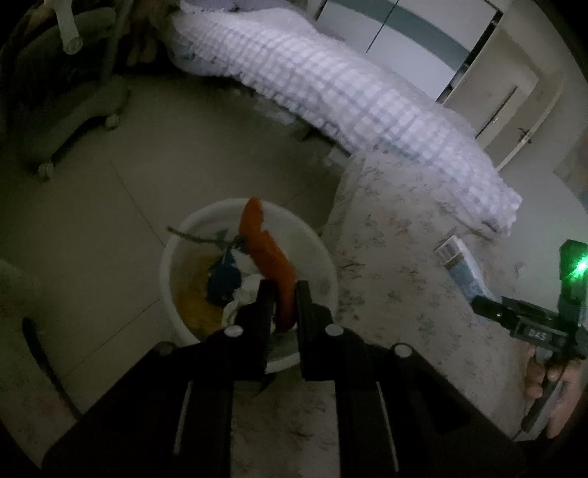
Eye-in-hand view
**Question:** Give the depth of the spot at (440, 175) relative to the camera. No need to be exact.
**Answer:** ~41cm

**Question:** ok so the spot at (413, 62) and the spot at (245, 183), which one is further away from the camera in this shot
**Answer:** the spot at (413, 62)

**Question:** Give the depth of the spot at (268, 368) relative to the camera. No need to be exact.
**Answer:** ~17cm

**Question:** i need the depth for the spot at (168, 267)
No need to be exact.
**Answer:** ~18cm

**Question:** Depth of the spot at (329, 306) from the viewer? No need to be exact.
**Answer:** ~23cm

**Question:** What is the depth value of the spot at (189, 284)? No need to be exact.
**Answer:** ~24cm

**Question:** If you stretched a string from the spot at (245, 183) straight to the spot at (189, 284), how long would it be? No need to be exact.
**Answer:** ~49cm

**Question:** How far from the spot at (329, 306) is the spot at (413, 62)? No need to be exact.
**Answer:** ~245cm

